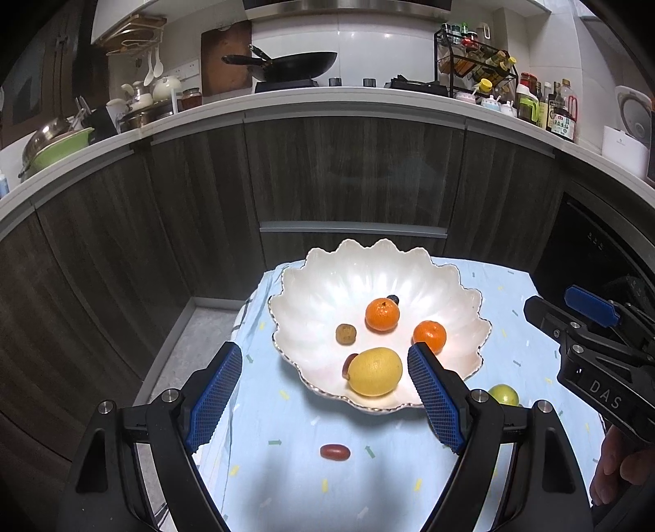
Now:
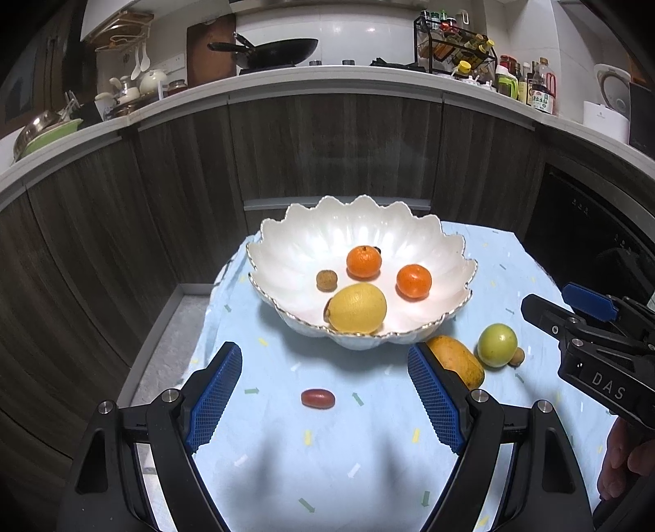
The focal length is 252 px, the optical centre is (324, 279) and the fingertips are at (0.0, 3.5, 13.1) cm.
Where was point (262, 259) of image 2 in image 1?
[283, 312]
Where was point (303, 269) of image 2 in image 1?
[322, 318]
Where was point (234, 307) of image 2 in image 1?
[256, 358]
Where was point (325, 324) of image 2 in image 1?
[343, 381]
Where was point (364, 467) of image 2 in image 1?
[372, 510]
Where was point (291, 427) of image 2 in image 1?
[310, 476]
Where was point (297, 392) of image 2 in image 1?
[316, 445]
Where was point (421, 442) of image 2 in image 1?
[421, 489]
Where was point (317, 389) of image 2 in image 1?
[335, 444]
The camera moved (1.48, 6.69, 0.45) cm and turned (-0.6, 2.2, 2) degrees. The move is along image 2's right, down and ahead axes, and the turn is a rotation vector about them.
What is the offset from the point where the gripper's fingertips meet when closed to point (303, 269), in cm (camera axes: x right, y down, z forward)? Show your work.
In image 1: (322, 318)
Lens distortion: small
With the camera's turn undone = (322, 318) rotated by (0.6, -2.2, -2) degrees = (314, 316)
Shift in y = 316 - 269 = 47 px
Pixels from centre = 316 - 279 = 37 px
Depth = (focal length × move down - pixels from centre × move ahead) / shift = (252 × 6.69 - 37 × 0.45) / 47 = (1685.88 - 16.65) / 47 = 1669.23 / 47 = 35.5 cm
Right of the camera = (x - centre x) × depth / focal length = (303 - 324) × 35.5 / 252 = -3.0 cm
Down from the camera = (y - centre y) × depth / focal length = (269 - 279) × 35.5 / 252 = -1.4 cm
From the fingertips = (right, down, depth) - fingertips = (-3.0, -1.4, 35.5) - (0.0, 3.5, 13.1) = (-3.0, -4.9, 22.4) cm
Would closing now pinch that exact spot? no
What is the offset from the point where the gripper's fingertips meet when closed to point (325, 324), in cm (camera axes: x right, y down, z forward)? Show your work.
In image 1: (343, 381)
Lens distortion: too large to triangulate
Depth by eye ≈ 27.8 cm
Right of the camera = (x - centre x) × depth / focal length = (325 - 324) × 27.8 / 252 = 0.1 cm
Down from the camera = (y - centre y) × depth / focal length = (324 - 279) × 27.8 / 252 = 5.0 cm
From the fingertips = (right, down, depth) - fingertips = (0.1, 5.0, 27.8) - (0.0, 3.5, 13.1) = (0.1, 1.5, 14.7) cm
Would closing now pinch that exact spot? no
